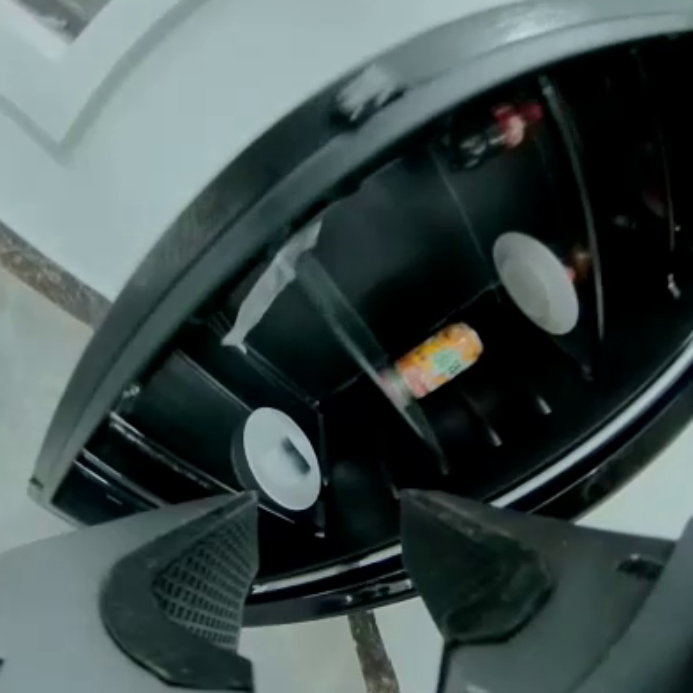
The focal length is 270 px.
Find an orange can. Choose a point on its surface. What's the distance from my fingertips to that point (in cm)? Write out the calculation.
Where the fingertips would meet: at (341, 490), depth ≈ 11.0 cm
Orange can: at (454, 350), depth ≈ 31.7 cm
Forward = object depth − fingertip depth = 31.7 − 11.0 = 20.7 cm
Right of the fingertips ≈ 15.7 cm
Down from the fingertips ≈ -7.7 cm
Distance = √(forward² + right² + down²) = √(20.7² + 15.7² + (-7.7)²) = 27.1 cm
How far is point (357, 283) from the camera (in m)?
0.387
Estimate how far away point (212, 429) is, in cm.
36.8
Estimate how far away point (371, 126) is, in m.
0.082
